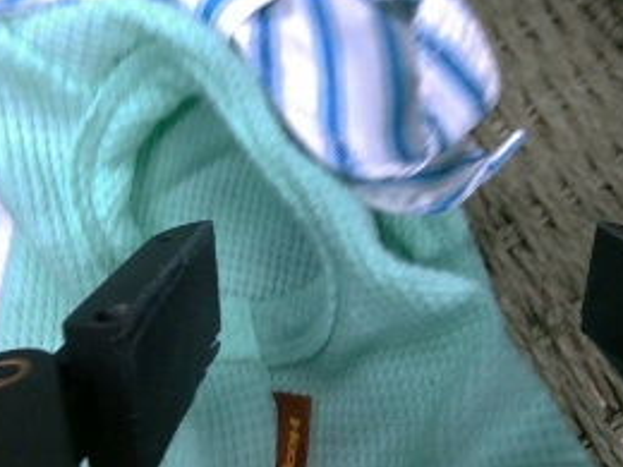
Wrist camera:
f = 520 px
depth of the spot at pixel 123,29 Roughly 114 mm.
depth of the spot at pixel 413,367 Roughly 111 mm.
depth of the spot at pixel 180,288 Roughly 81 mm.
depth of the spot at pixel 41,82 Roughly 118 mm.
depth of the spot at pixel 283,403 Roughly 113 mm.
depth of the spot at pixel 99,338 Roughly 65 mm.
